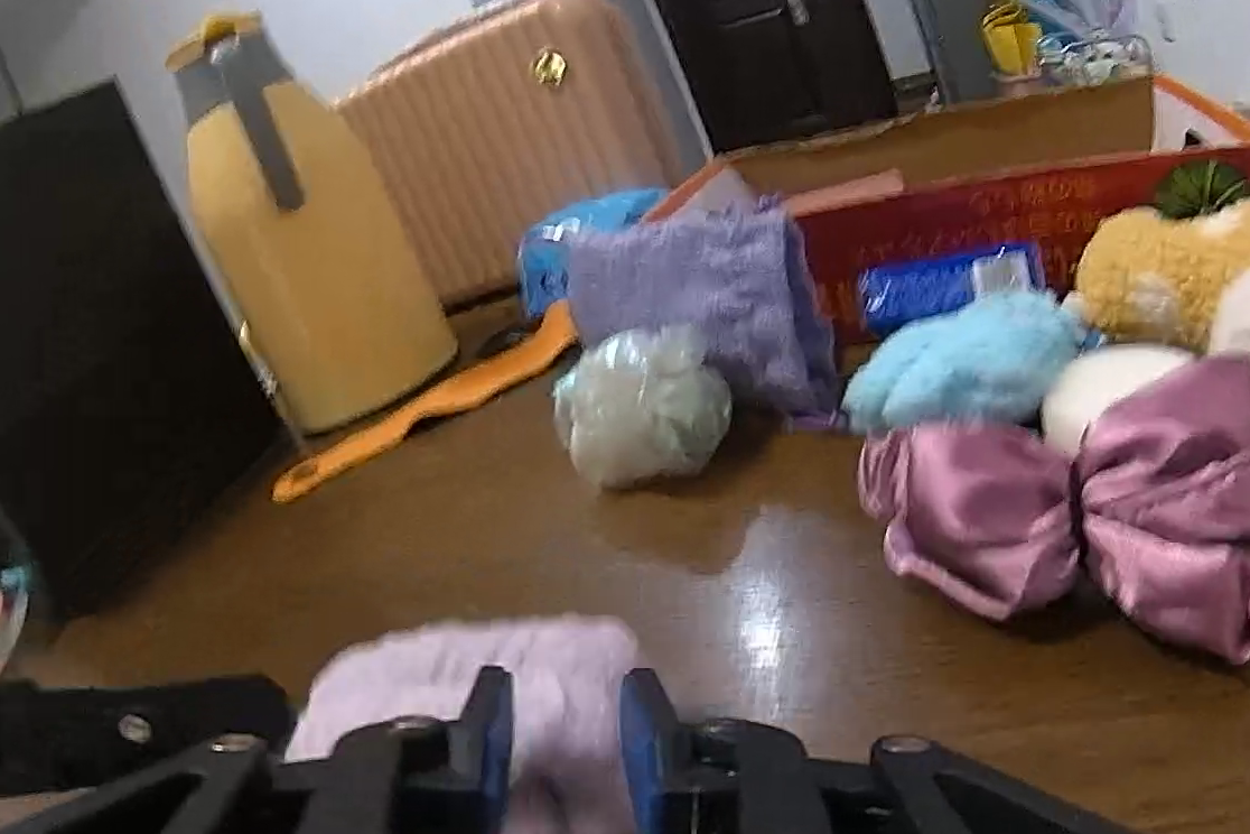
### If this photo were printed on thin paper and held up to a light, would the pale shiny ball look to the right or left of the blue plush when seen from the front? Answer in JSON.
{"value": "left"}

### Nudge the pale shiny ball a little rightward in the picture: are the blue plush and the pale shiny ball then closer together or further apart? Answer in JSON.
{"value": "closer together"}

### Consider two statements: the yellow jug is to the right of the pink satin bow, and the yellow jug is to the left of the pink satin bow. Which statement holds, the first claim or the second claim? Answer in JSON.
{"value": "the second claim"}

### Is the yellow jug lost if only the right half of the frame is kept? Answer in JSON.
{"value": "yes"}

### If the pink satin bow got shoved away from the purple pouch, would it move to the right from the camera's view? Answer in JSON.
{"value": "yes"}

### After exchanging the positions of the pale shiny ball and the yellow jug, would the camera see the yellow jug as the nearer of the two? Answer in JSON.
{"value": "yes"}

